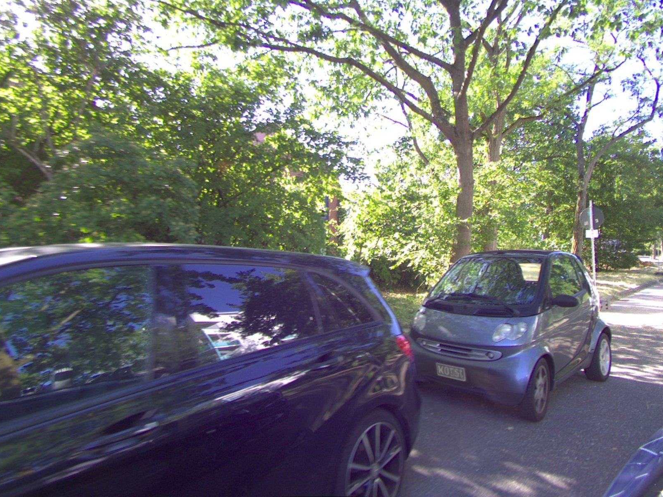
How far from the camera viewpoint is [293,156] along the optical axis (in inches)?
279

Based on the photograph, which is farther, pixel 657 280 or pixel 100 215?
pixel 657 280

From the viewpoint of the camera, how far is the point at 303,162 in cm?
653

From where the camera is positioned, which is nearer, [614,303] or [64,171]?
[64,171]

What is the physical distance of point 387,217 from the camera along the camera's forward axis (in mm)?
9685

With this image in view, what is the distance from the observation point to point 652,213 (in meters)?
25.5

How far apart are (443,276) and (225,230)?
3.76 meters

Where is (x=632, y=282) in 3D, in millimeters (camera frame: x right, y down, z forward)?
(12842, 1397, 17862)

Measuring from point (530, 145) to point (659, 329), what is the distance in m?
20.9

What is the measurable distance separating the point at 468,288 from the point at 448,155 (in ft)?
27.9

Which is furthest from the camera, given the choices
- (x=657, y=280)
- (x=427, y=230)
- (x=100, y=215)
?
(x=657, y=280)

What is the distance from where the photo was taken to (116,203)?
4.22 m

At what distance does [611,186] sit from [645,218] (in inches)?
104

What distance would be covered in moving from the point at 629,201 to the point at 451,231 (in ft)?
62.8

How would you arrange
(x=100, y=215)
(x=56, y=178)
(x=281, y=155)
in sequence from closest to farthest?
(x=56, y=178)
(x=100, y=215)
(x=281, y=155)

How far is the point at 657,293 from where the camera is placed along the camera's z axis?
1501 cm

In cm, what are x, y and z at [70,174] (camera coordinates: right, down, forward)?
(-256, -70, 396)

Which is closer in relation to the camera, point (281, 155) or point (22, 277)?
point (22, 277)

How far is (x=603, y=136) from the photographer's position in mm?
21561

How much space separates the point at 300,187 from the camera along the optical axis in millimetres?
8731

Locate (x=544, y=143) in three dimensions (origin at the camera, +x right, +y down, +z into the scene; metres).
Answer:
(11.06, -5.26, 21.61)

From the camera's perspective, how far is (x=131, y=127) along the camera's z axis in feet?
13.8

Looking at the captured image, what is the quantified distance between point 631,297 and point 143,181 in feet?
51.3
